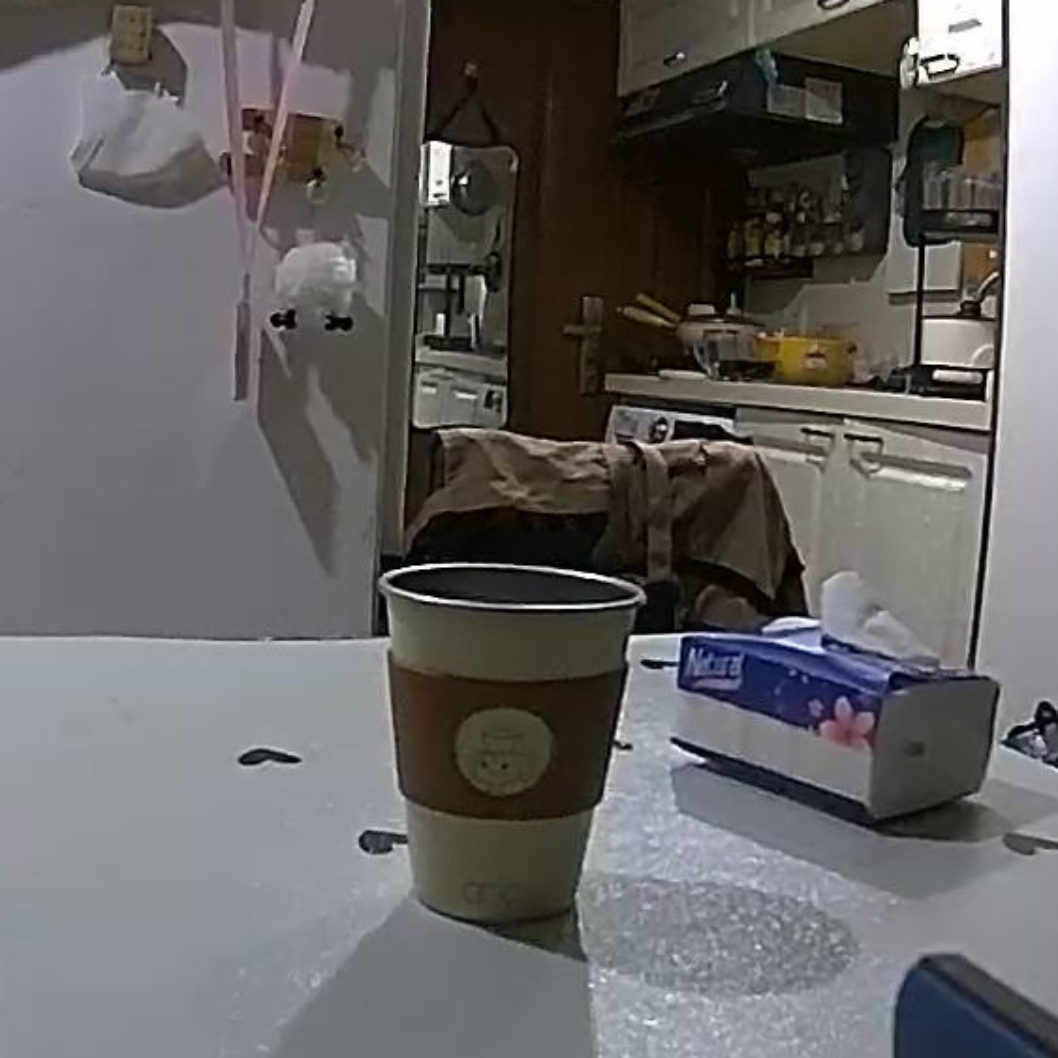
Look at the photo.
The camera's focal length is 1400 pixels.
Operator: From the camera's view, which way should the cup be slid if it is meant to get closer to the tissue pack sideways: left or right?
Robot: right
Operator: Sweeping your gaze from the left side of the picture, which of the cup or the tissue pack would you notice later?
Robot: the tissue pack
